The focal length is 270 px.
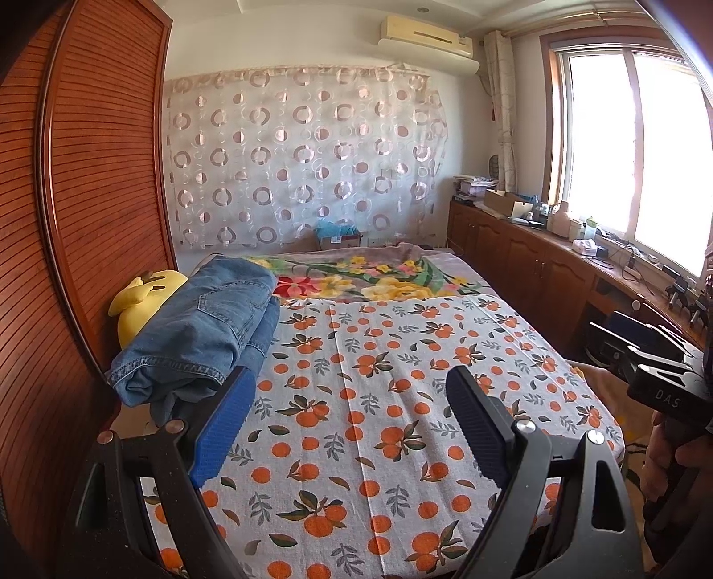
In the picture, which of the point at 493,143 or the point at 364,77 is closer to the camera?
the point at 364,77

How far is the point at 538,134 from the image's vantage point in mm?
1431

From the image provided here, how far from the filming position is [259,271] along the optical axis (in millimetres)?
432

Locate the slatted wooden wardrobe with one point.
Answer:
(89, 223)

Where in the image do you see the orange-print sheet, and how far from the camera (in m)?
(379,401), 0.325 m

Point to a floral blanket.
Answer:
(366, 276)

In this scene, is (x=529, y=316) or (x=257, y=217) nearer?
(x=529, y=316)

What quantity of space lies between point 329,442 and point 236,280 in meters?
0.27

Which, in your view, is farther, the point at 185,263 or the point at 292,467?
the point at 185,263

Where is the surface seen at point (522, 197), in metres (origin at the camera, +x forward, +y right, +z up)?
(1.665, 1.299, 0.767)

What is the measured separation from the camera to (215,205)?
5.980 feet

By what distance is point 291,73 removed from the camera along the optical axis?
1.46 metres

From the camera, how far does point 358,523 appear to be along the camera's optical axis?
0.19m

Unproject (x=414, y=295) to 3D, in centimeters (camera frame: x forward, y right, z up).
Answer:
(112.5, 26.9, 1.5)

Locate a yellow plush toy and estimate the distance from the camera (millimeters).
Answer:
(143, 303), 576 millimeters

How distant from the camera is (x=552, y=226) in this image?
56.74 inches

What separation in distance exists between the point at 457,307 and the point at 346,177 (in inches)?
68.31

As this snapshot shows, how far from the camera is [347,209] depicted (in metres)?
2.08

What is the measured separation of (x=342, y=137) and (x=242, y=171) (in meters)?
0.78

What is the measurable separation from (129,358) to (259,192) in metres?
1.91

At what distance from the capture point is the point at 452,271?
137.2 cm
